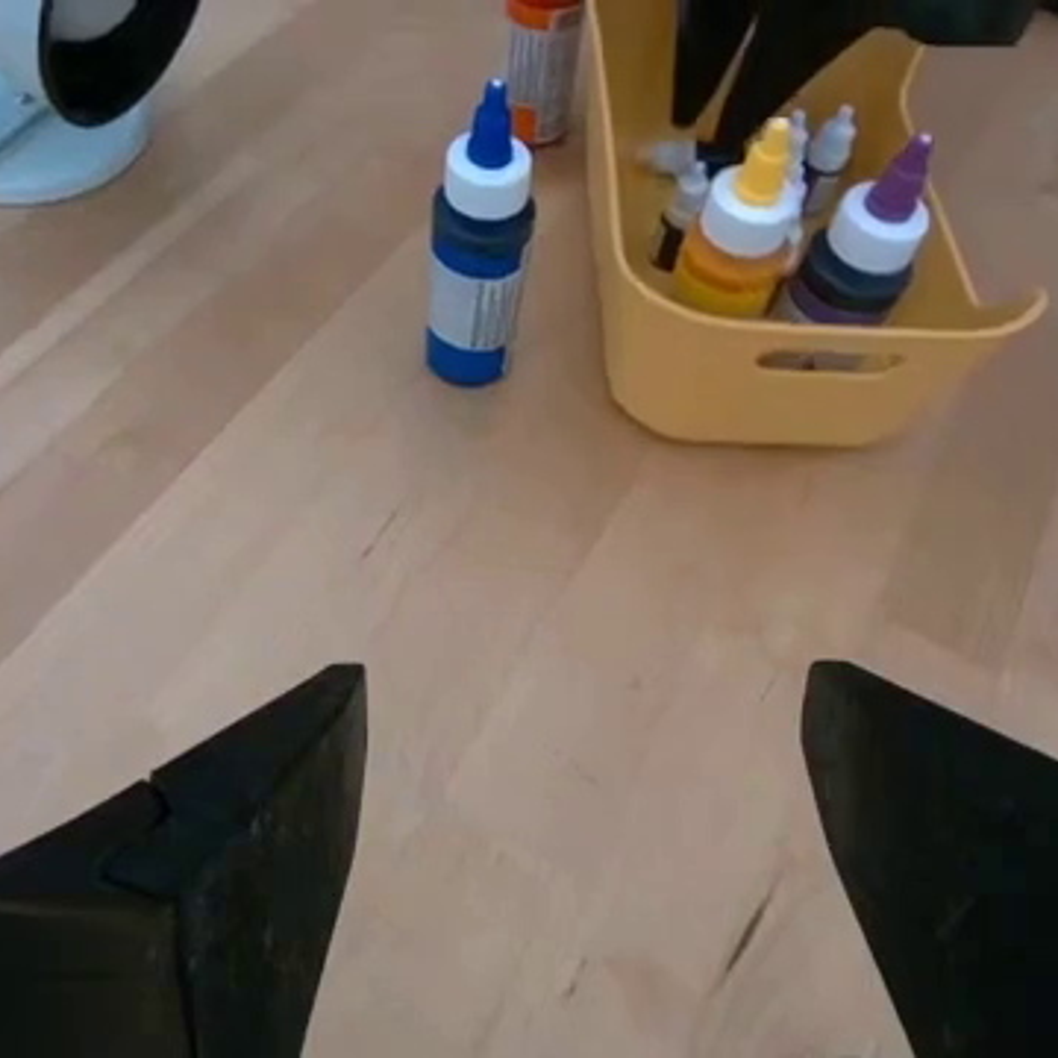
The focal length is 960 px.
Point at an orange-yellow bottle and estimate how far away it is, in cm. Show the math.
Location: (739, 245)
Opposite edges: (708, 199), (796, 240)
Span in pixels = sqrt((796 - 708)**2 + (240 - 199)**2) = 97 px
True span ~ 3.3 cm
Depth = focal length * true span / span in pixels = 960 * 3.3 / 97 = 32.7 cm
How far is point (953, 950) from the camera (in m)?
0.068
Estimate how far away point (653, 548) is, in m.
0.340
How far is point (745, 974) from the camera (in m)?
0.269
